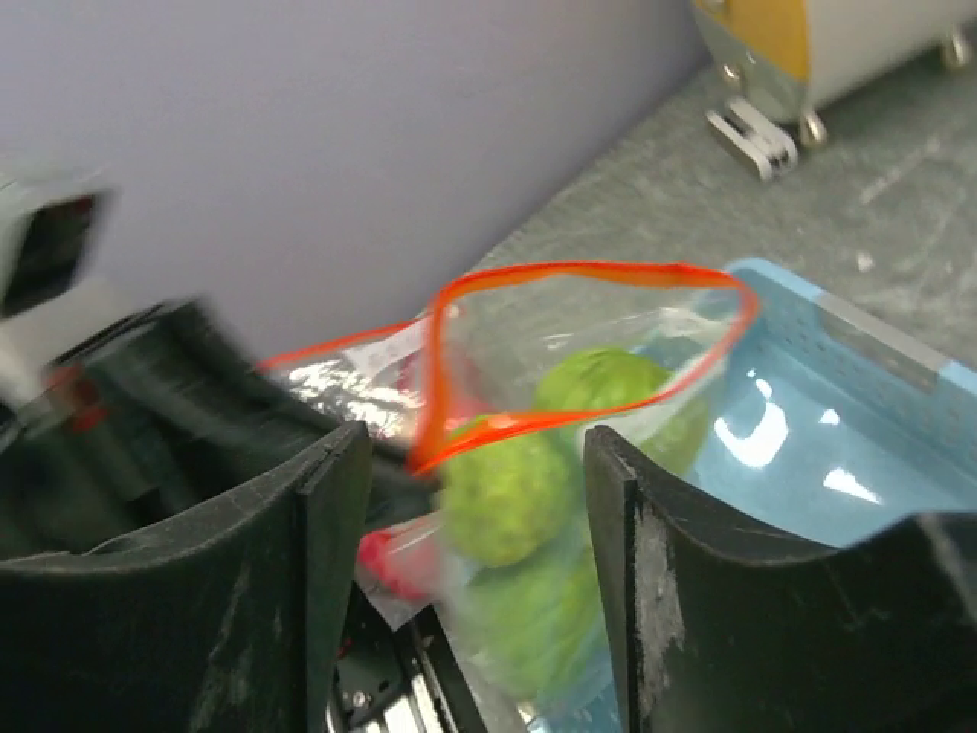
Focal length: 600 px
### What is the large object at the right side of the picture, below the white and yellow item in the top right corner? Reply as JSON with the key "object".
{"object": "light blue plastic bin"}

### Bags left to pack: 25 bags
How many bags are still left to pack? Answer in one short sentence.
There are 25 bags left to pack.

### how much further forward from the fingertips to the tray at (831, 437)
Answer in a sentence.
The forward offset of the tray at (831, 437) from the gripper's fingertips along the gripper's pointing direction is 13.3 centimeters.

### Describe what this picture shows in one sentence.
Black gripper fingers are in front of an open clear bag with an orange rim and round green items inside, on a speckled grey surface.

